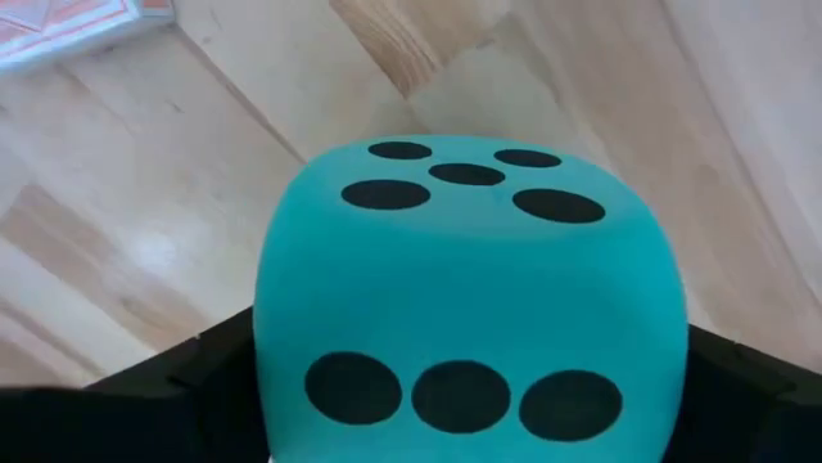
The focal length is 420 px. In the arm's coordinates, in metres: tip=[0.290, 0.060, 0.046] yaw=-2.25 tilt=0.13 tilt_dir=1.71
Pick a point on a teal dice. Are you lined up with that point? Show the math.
Teal dice: at (472, 322)
Spot straight below the gripper: (453, 215)
Gap right in the image ≈ 0.002 m
Gap up in the image ≈ 0.026 m (measured in the arm's xy plane; from this camera angle, the point appears below the landing spot)
Image right, in the arm's axes = (cos(yaw), sin(yaw)) = (cos(-2.25), sin(-2.25)) = (-0.628, -0.778)
Image up, in the arm's axes = (-sin(yaw), cos(yaw)) = (0.778, -0.628)
Move = gap right × image right + gap up × image up = 0.002 × (-0.628, -0.778) + 0.026 × (0.778, -0.628) = (0.019, -0.018) m
Goal = tip + move = (0.290, 0.060) + (0.019, -0.018) = (0.309, 0.042) m
Length of the move = √(0.019² + (-0.018)²) = 0.026 m
Lined up (within 0.02 m)? 0.026 ≥ 0.02, so no
